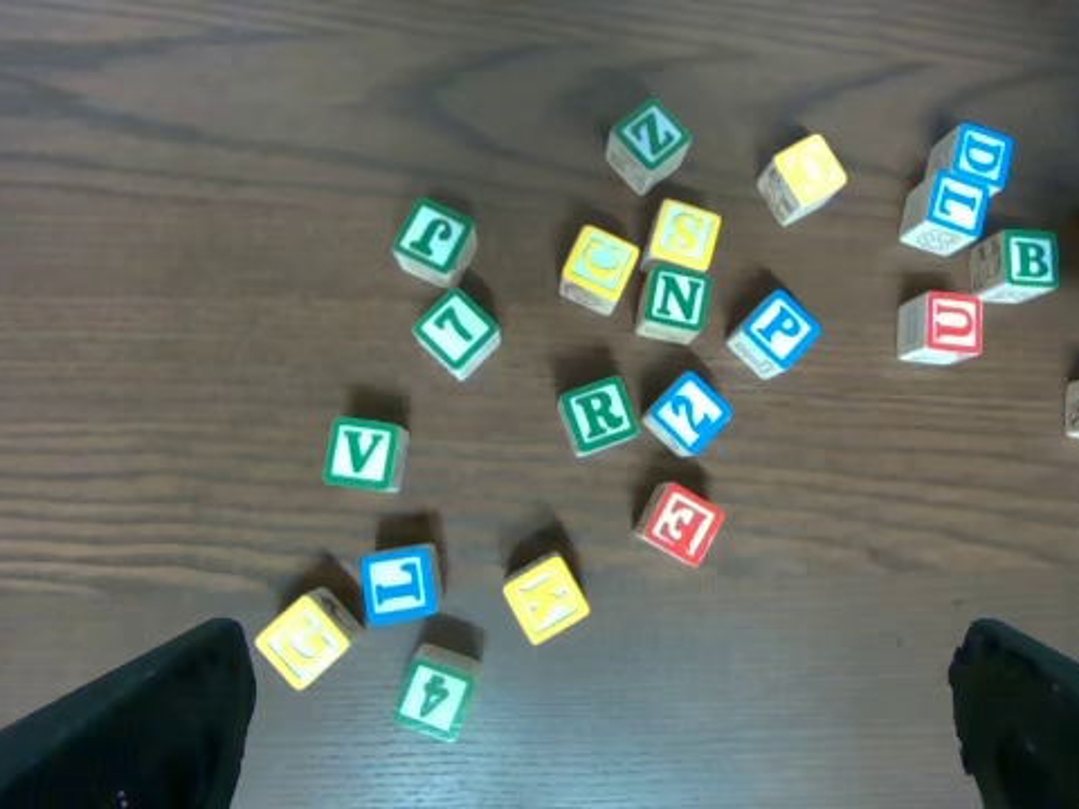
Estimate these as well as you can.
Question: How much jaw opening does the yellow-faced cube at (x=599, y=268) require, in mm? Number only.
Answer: 29

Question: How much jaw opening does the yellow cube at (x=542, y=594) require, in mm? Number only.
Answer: 31

